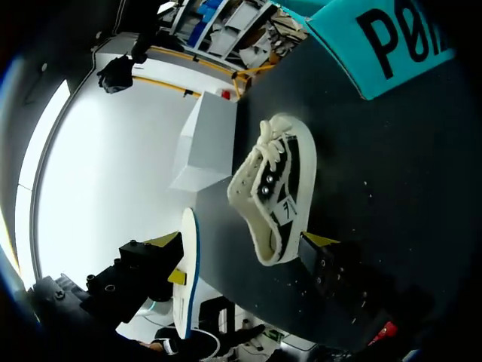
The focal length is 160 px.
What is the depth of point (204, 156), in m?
0.45
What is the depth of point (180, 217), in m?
1.50
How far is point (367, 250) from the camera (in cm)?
14.0
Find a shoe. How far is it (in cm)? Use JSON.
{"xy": [269, 190], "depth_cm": 21.1}
